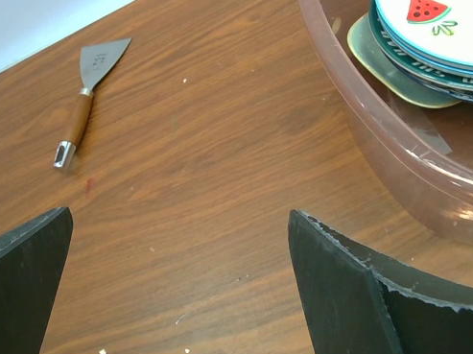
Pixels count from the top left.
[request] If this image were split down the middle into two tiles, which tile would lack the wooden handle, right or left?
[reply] right
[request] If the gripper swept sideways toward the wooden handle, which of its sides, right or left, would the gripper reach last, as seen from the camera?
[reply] left
